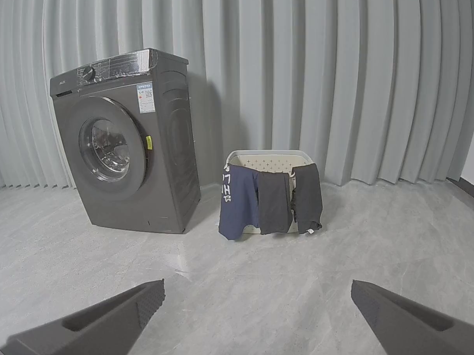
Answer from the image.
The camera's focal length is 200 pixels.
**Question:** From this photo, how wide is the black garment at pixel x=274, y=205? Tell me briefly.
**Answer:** I'd estimate 128mm.

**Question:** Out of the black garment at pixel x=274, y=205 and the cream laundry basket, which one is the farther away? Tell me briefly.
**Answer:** The farther one is the cream laundry basket.

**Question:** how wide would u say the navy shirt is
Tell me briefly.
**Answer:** That'd be about 156mm.

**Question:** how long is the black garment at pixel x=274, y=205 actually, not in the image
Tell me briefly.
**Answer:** It measures roughly 249mm.

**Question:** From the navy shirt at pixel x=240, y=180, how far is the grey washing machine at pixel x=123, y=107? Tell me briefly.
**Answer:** About 557mm, straight-line.

